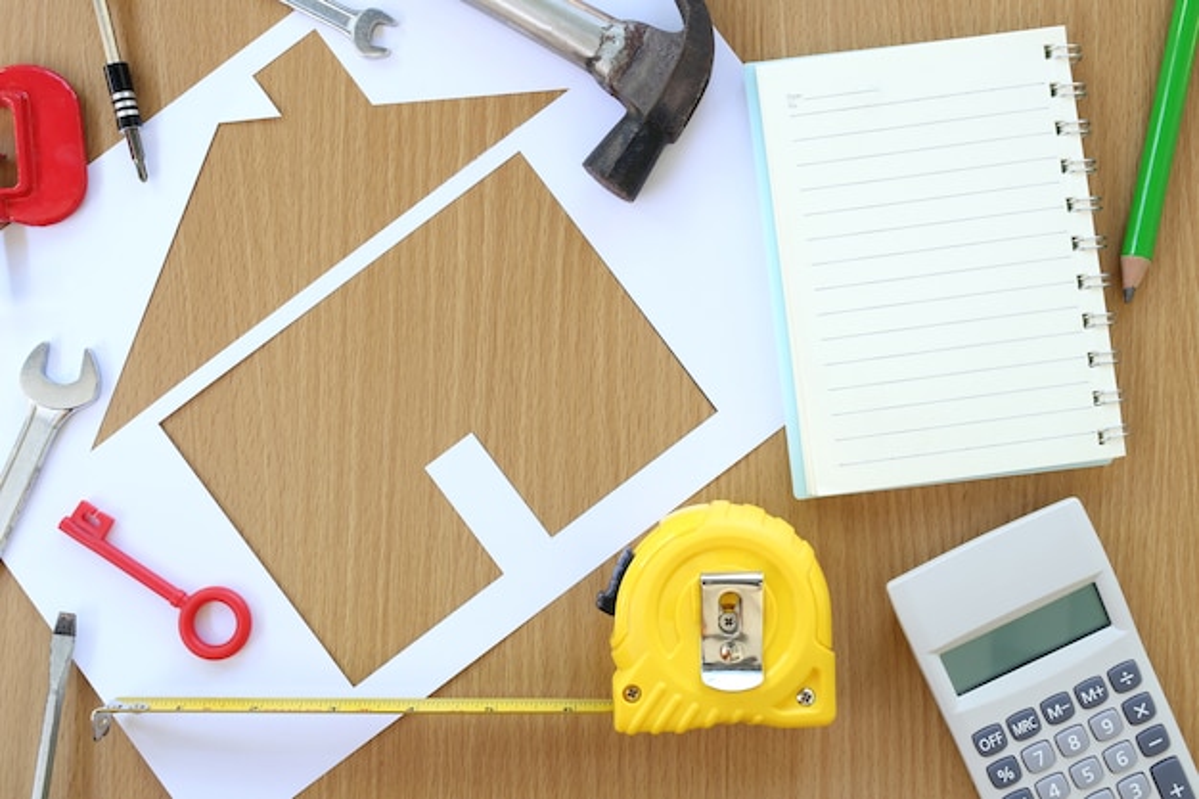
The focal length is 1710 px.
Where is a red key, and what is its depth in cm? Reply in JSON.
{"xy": [179, 598], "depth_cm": 54.7}
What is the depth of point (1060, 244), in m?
0.54
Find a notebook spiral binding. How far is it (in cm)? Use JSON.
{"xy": [1088, 240], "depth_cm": 54.1}
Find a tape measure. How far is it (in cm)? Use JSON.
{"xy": [667, 640], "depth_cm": 51.8}
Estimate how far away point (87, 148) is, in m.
0.56
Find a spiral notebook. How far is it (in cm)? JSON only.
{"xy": [933, 261], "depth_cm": 54.1}
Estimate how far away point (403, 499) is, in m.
0.55
